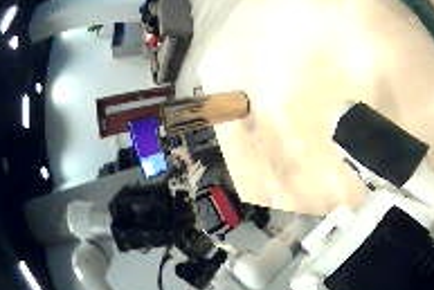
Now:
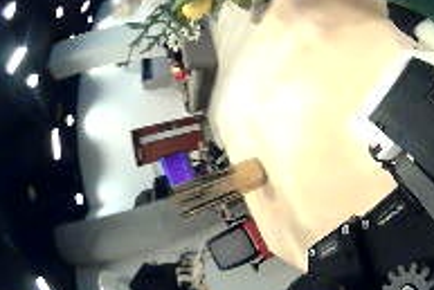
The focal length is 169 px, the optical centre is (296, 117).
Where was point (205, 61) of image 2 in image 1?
[181, 28]
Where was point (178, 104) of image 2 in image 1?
[146, 74]
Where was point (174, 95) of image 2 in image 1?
[142, 64]
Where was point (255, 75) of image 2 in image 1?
[254, 14]
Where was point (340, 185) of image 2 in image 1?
[323, 89]
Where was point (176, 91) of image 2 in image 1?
[145, 59]
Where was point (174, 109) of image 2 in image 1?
[141, 78]
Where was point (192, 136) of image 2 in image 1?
[157, 108]
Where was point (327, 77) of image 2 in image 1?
[319, 7]
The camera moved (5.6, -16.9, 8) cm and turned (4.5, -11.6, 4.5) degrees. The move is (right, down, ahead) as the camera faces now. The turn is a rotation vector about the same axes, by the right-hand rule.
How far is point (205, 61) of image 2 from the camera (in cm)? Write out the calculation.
Same point in image 1: (181, 28)
Lens distortion: too large to triangulate
Depth ≈ 251.8 cm
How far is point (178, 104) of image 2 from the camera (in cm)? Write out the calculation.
Same point in image 1: (146, 74)
Lens distortion: too large to triangulate
Depth ≈ 369.4 cm
